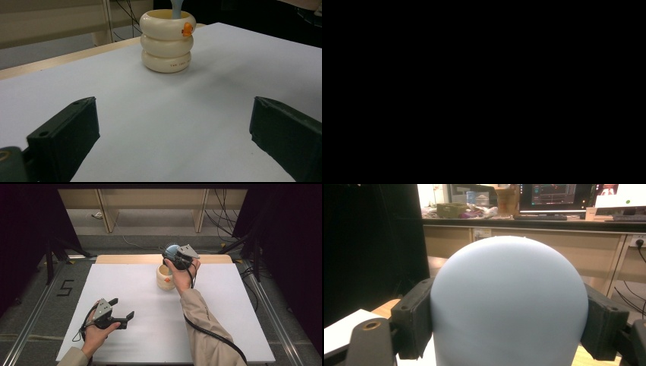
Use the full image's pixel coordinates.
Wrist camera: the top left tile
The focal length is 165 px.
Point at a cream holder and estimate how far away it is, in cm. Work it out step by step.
Position in the image: (167, 40)
Opposite edges: (141, 41), (193, 41)
Size in the image = 193 - 141 = 52 px
Real size ~ 9.7 cm
Distance from the camera = focal length * real size / size in the image = 165 * 9.7 / 52 = 30.8 cm
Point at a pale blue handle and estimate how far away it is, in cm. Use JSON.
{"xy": [175, 8], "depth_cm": 28.3}
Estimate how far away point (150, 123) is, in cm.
22.2
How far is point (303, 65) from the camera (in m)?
0.367
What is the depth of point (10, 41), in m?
1.351
